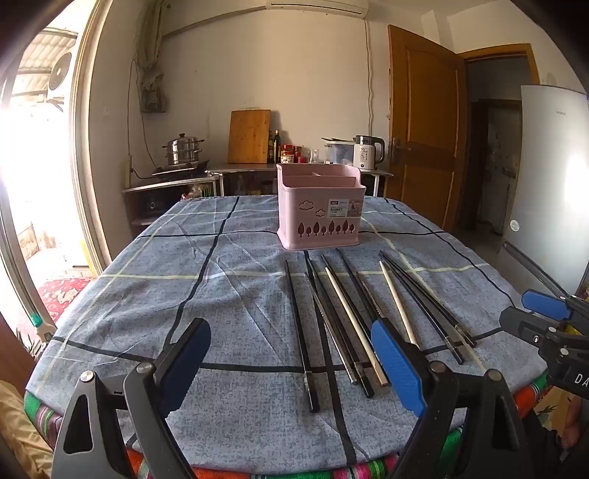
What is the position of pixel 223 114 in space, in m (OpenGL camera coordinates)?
(-0.537, 1.127, -1.469)

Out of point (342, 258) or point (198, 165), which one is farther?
point (198, 165)

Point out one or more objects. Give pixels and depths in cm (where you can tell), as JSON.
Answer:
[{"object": "counter", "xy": [236, 170], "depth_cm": 128.3}, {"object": "chopsticks", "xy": [337, 321], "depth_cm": 24.0}, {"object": "pink utensil basket", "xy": [319, 206], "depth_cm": 37.0}, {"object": "wooden door", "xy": [423, 122], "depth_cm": 123.0}, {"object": "blue checked tablecloth", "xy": [228, 295], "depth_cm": 27.6}, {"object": "fridge", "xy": [549, 177]}]

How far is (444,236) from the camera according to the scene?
1.494 feet

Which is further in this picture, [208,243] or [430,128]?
[430,128]

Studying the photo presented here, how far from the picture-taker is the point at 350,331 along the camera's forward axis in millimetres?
230

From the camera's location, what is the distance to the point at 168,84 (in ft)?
4.104

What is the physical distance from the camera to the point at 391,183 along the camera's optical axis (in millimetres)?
1471

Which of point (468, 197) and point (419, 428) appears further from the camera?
point (468, 197)

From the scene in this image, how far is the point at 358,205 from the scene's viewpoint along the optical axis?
1.264ft

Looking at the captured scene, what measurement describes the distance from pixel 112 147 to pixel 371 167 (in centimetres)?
171.4

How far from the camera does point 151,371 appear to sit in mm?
63

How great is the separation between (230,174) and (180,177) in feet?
1.351

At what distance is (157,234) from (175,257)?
0.141 m

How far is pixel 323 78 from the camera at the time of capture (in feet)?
4.493

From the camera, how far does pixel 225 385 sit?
167 millimetres

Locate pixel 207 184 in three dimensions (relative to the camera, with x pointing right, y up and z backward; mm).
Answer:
(-545, 475, -1339)

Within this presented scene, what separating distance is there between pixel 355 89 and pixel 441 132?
2.538 feet
